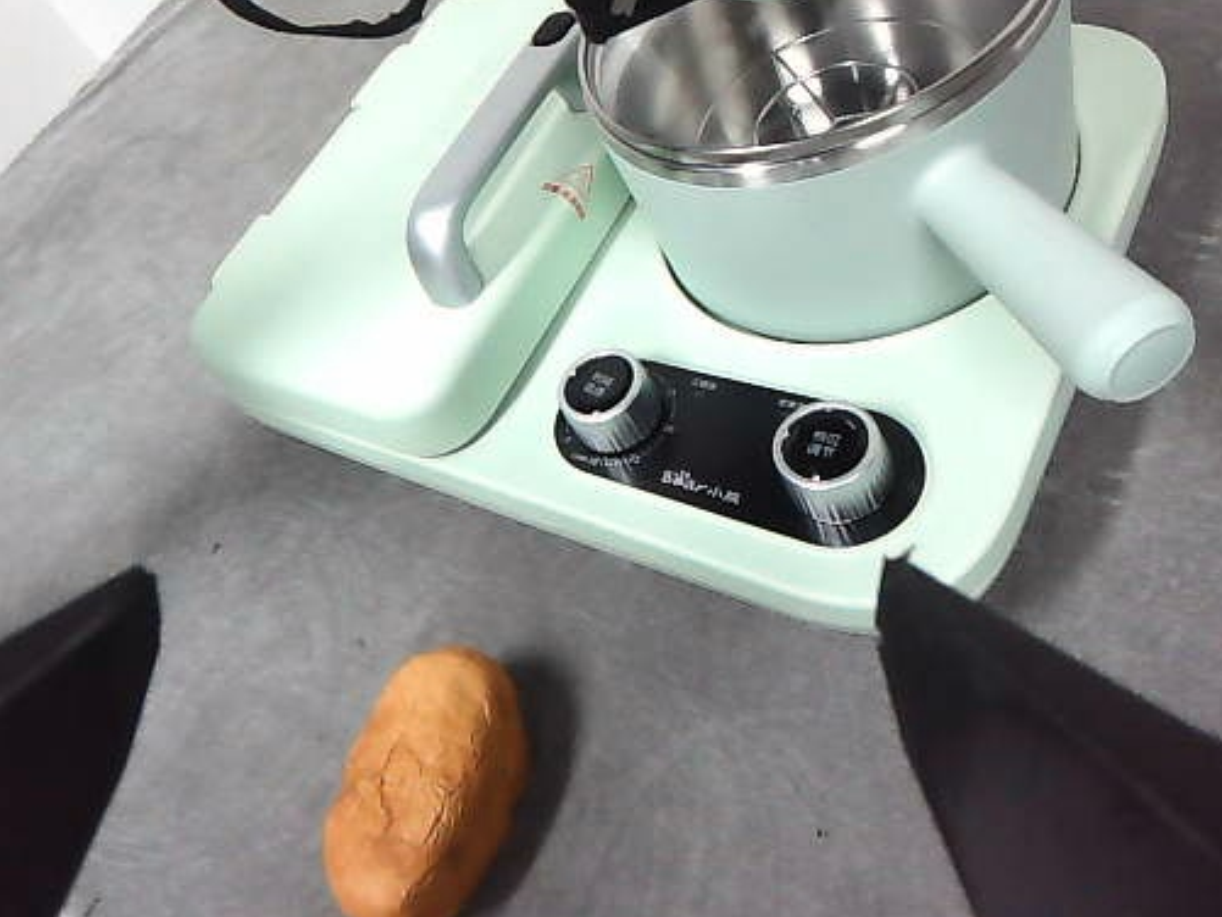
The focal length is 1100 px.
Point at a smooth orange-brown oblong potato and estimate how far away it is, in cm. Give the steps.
Location: (440, 754)
Edge pixels: (348, 762), (509, 819)
Apparent size = sqrt((509 - 348)^2 + (819 - 762)^2) = 171 px
Physical size ≈ 5.7 cm
Distance from the camera = focal length * physical size / apparent size = 1100 * 5.7 / 171 = 36.7 cm
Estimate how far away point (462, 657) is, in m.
0.385
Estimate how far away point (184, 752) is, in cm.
46.3
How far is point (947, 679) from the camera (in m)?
0.104
